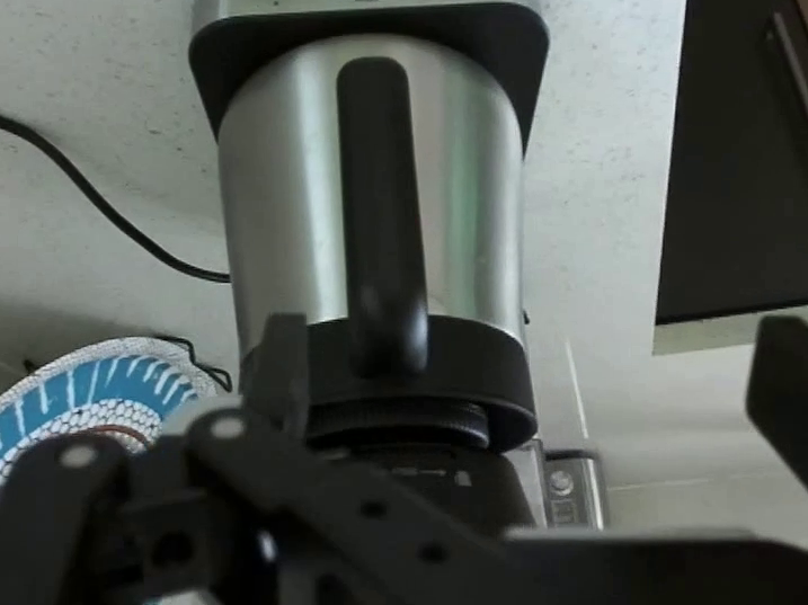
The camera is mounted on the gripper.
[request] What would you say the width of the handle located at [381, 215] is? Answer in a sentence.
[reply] In reality, the handle located at [381, 215] is 1 in wide.
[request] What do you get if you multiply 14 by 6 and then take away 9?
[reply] 75
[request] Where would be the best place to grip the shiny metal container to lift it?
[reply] By its black handle
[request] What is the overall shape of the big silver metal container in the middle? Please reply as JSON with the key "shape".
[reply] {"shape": "cylindrical"}
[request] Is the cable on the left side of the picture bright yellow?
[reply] No, it's black.
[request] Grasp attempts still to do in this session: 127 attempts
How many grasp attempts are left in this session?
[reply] There are 127 attempts left in this session.
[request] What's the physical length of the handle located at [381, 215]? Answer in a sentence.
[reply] The longest visible dimension of the handle located at [381, 215] is 5 in.
